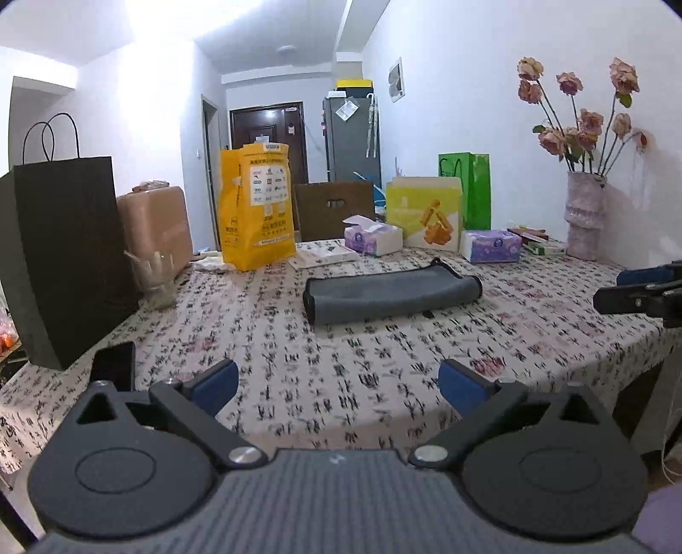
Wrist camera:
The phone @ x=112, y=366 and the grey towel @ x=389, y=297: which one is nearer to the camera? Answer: the phone
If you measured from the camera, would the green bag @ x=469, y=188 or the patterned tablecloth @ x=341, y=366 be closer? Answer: the patterned tablecloth
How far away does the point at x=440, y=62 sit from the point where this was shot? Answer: 1505 mm
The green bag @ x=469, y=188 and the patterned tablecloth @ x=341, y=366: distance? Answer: 676 mm
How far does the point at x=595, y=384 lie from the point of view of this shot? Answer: 315 mm
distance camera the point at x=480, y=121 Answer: 1294 mm
